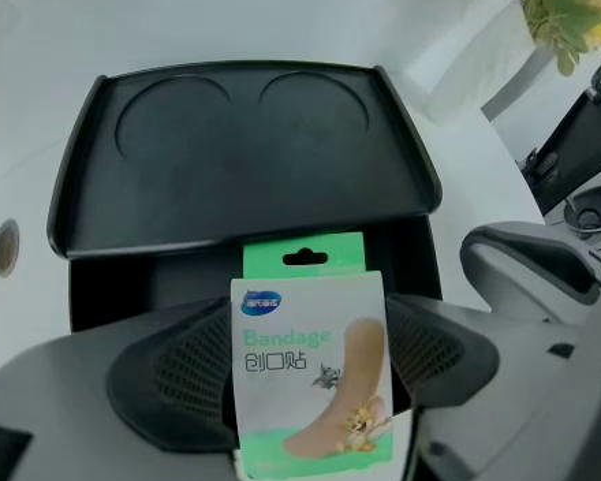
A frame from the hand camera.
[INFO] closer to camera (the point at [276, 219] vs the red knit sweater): not visible
[INFO] small package pixel: [308, 332]
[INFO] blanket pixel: not visible
